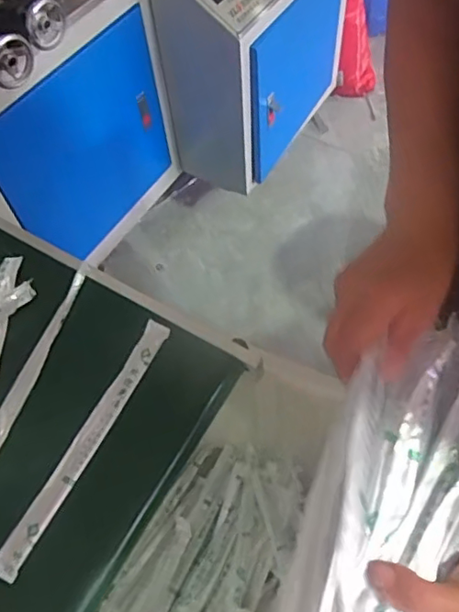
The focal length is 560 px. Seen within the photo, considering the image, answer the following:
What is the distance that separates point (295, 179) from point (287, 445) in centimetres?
71.9

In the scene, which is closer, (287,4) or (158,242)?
(287,4)

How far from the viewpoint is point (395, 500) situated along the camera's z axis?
0.352 m

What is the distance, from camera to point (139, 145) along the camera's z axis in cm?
110.4

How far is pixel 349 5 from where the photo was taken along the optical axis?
4.019 ft

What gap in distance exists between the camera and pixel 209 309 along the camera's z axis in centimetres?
119.7

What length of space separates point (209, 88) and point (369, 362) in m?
0.824

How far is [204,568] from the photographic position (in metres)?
0.900

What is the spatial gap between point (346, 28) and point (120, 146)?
2.107 feet

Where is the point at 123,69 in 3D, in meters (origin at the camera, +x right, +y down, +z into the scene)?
(-0.184, -0.411, 0.948)

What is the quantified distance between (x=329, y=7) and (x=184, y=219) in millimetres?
569

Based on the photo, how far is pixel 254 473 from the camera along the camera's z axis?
95.8 centimetres

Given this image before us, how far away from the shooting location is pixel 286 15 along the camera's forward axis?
0.947 m

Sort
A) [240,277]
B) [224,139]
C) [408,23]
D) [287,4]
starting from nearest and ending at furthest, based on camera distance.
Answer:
[408,23] < [287,4] < [224,139] < [240,277]

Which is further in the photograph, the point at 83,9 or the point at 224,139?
the point at 224,139

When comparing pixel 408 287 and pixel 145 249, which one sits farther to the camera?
pixel 145 249

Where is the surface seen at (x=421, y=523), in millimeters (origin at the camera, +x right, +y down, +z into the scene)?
(118, 131, 354)

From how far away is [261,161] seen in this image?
1157 mm

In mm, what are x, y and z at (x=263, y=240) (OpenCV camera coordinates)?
(82, -156, 1316)

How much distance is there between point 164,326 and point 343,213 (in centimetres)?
77.1

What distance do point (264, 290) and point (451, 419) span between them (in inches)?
33.66

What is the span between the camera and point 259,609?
0.834 metres

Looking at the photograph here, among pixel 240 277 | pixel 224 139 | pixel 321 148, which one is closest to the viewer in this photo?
pixel 224 139
